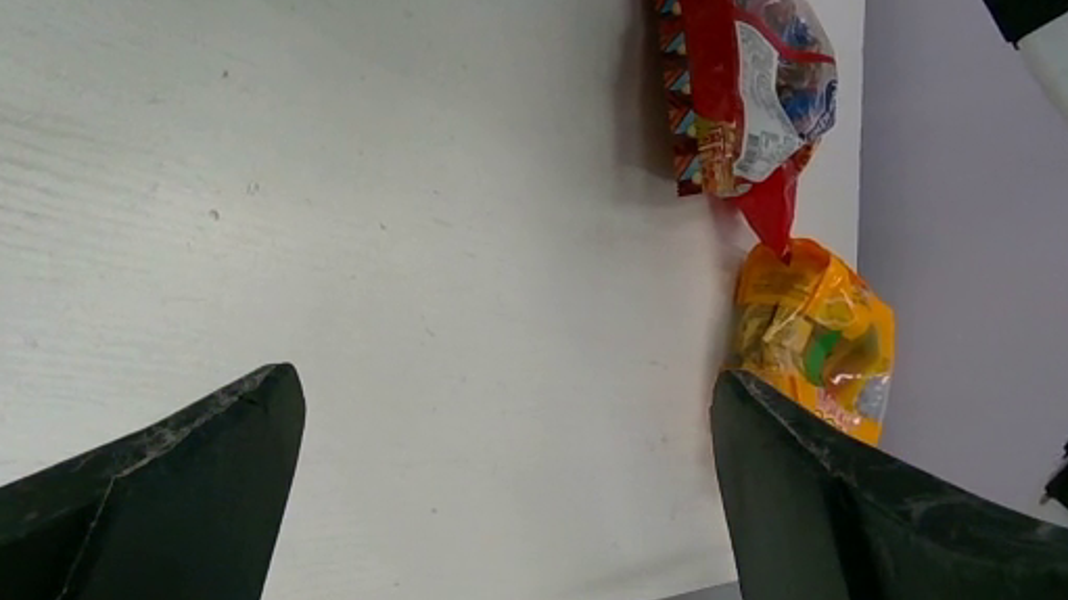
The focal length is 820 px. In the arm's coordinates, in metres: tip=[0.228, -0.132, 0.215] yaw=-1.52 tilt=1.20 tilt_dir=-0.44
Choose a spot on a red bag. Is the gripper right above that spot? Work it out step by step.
Red bag: at (747, 55)
Where the gripper would land: (64, 368)
Offset right in the picture ≈ 0.345 m
Offset up in the picture ≈ 0.189 m
Picture right, in the arm's axes = (cos(yaw), sin(yaw)) = (cos(-1.52), sin(-1.52)) = (0.051, -0.999)
Picture up, in the arm's axes = (-sin(yaw), cos(yaw)) = (0.999, 0.051)
Move = offset right · picture right + offset up · picture up = 0.345 · (0.051, -0.999) + 0.189 · (0.999, 0.051) = (0.206, -0.335) m
Target = tip + move = (0.228, -0.132) + (0.206, -0.335) = (0.434, -0.467) m
Length of the move = √(0.206² + (-0.335)²) = 0.393 m
Lined up (within 0.02 m)? 0.393 ≥ 0.02, so no
